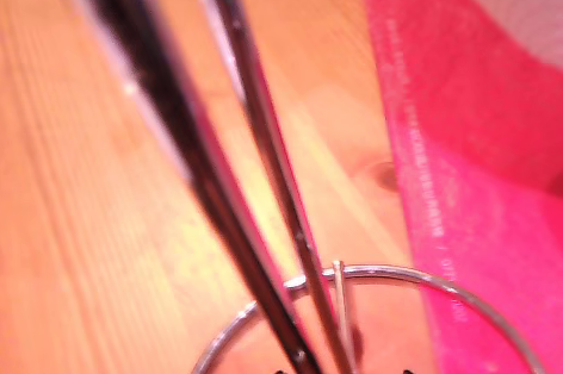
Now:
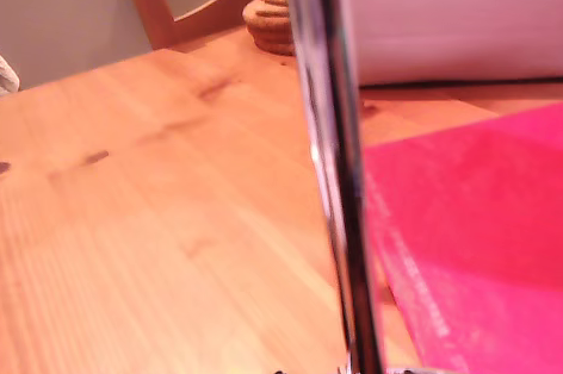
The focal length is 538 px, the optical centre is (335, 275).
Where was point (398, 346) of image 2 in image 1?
[394, 238]
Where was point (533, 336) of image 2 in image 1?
[523, 245]
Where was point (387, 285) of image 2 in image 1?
[392, 169]
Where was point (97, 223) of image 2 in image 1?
[109, 57]
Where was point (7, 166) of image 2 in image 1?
out of view
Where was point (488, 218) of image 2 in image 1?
[514, 98]
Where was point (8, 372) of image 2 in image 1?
[39, 223]
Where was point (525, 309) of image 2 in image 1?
[523, 214]
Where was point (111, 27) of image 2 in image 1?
out of view
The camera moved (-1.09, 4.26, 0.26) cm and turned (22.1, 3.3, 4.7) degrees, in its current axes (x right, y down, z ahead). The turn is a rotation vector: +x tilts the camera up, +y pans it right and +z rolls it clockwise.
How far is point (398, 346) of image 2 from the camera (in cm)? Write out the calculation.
Same point in image 1: (394, 238)
Lens distortion: small
Without the rotation = (394, 238) rotated by (-22.1, -3.3, -4.7) degrees = (370, 447)
Shift in y = 447 - 346 = 101 px
Pixels from centre = 447 - 275 = 172 px
Depth = (focal length · move down - pixels from centre · move ahead) / shift = (538 · 4.26 - 172 · 0.26) / 101 = (2291.88 - 44.72) / 101 = 2247.16 / 101 = 22.2 cm
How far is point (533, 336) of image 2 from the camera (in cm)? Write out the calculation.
Same point in image 1: (523, 245)
Lens distortion: small
Without the rotation = (523, 245) rotated by (-22.1, -3.3, -4.7) degrees = (502, 443)
Shift in y = 443 - 336 = 107 px
Pixels from centre = 443 - 275 = 168 px
Depth = (focal length · move down - pixels from centre · move ahead) / shift = (538 · 4.26 - 168 · 0.26) / 107 = (2291.88 - 43.68) / 107 = 2248.2 / 107 = 21.0 cm
